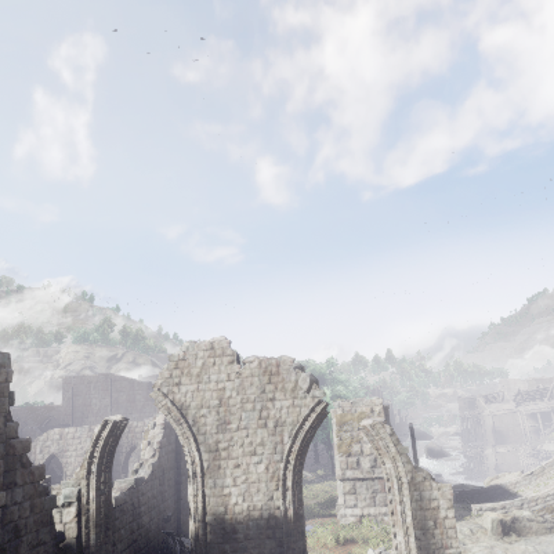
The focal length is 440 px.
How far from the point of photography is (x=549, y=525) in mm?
20084

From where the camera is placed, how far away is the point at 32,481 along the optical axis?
38.3 feet

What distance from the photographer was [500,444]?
75903 millimetres

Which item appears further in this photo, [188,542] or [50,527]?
[188,542]

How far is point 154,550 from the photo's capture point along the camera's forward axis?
60.2 ft

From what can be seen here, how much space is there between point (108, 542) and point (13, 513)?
3.28 meters

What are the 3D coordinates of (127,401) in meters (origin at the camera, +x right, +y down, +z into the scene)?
(-18.95, 16.32, 55.81)

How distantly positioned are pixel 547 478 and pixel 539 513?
3935 millimetres

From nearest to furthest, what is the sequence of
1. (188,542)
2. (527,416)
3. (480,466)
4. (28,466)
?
(28,466), (188,542), (480,466), (527,416)

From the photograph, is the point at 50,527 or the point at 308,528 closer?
the point at 50,527

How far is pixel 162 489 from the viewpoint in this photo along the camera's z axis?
788 inches

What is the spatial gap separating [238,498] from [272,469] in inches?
51.9

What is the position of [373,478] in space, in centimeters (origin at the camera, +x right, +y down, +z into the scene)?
(493, 1039, 2153)

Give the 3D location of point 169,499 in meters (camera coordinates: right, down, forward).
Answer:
(-5.19, 10.92, 20.72)

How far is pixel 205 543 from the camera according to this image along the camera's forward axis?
1217 cm

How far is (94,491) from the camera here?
13018mm

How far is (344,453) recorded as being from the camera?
2211 centimetres

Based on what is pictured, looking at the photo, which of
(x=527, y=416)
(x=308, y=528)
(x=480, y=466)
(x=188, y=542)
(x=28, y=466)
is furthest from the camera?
(x=527, y=416)

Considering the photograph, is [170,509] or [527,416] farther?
[527,416]

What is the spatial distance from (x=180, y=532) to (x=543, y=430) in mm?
74474

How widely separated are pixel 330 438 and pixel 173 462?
72.1 ft

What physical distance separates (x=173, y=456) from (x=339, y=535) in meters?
8.92

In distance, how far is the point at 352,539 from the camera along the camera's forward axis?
60.2ft
